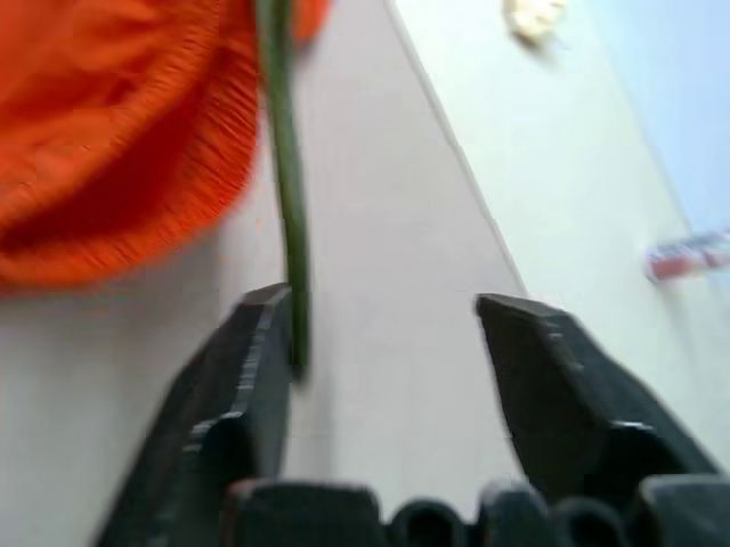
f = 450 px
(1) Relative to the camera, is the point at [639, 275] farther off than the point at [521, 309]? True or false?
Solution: true
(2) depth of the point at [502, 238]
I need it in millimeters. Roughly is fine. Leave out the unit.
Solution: 344
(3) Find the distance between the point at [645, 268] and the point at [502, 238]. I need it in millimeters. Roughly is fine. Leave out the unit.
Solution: 249
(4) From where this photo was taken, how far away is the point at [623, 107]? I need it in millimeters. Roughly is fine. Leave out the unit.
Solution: 577
